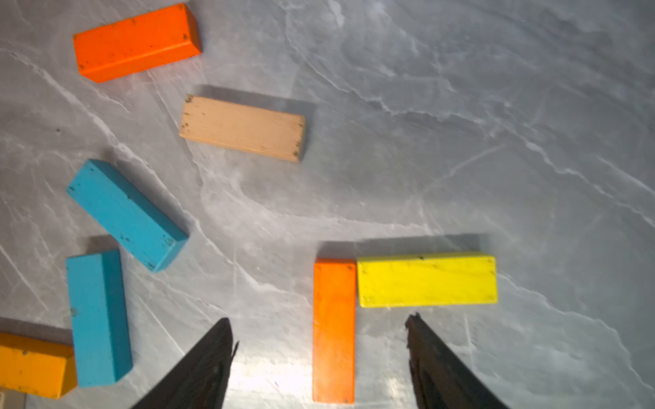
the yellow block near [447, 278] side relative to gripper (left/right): Right
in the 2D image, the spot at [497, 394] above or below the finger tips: Below
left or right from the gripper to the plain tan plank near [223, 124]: Left
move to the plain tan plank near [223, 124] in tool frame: Left 7.2 cm, up 5.9 cm and forward 11.0 cm
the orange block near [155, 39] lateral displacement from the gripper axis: Left 12.5 cm
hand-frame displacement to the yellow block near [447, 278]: Right 8.3 cm, down 2.4 cm and forward 5.3 cm
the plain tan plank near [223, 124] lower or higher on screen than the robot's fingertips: Higher
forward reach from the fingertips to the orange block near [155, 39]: 14.0 cm
